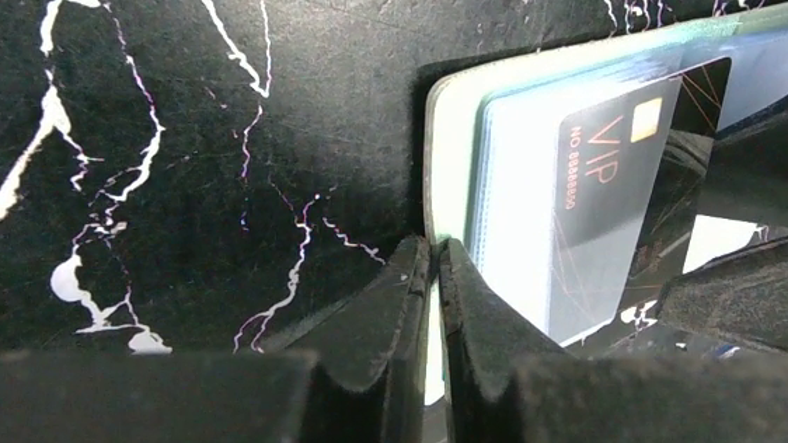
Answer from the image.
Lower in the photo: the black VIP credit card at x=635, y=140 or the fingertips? The fingertips are lower in the photo.
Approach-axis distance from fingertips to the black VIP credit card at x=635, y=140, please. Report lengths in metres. I'd say 0.024 meters.
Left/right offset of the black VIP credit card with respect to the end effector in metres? Looks like 0.053 meters to the right.
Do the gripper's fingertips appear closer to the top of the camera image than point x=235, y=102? No.
